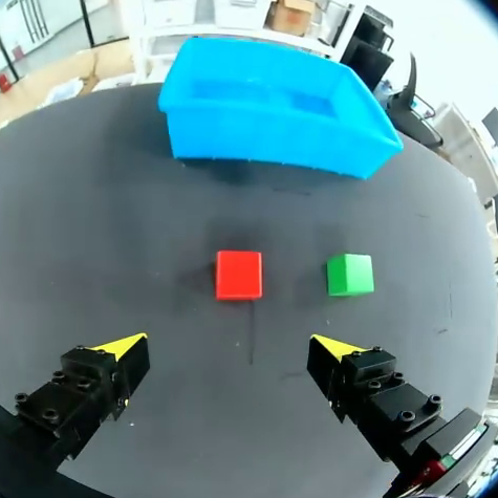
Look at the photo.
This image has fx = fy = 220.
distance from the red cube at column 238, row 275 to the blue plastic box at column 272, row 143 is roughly 122 millimetres
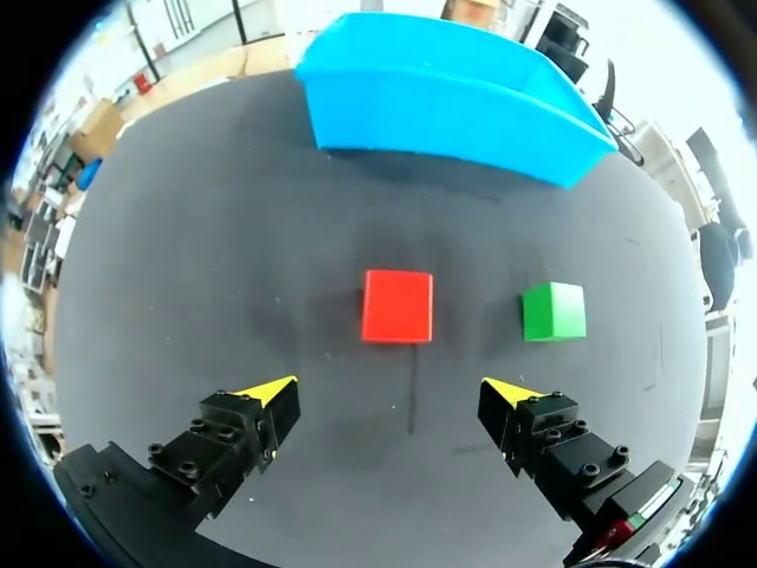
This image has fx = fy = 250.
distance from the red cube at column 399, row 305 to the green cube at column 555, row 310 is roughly 85 millimetres
